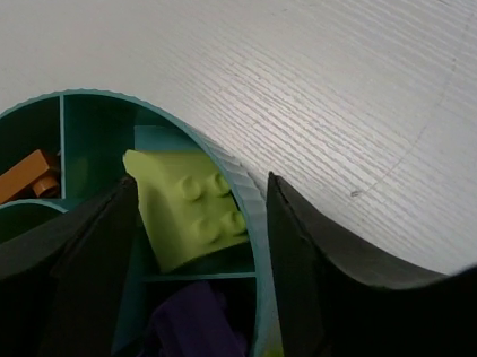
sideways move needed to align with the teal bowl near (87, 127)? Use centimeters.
4.9 centimeters left
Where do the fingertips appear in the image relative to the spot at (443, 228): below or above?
above
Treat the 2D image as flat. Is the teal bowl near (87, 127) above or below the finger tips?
above
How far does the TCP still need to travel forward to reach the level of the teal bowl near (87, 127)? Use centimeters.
3.8 centimeters
